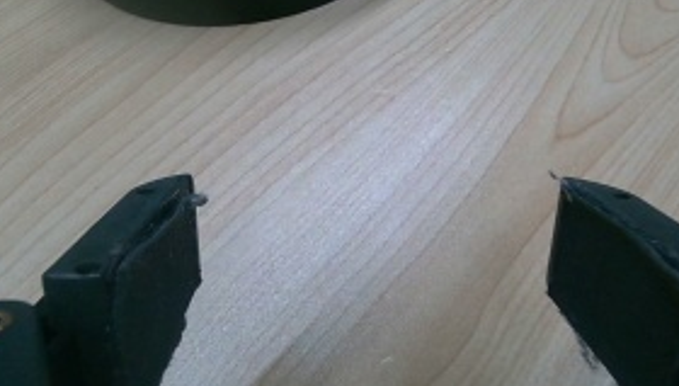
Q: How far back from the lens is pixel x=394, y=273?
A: 13.6 cm
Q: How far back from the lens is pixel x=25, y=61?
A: 18.6 cm
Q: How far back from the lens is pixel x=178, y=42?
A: 18.8 cm
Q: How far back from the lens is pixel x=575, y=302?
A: 9.2 cm
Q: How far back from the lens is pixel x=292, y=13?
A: 19.3 cm
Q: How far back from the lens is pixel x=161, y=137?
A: 16.4 cm
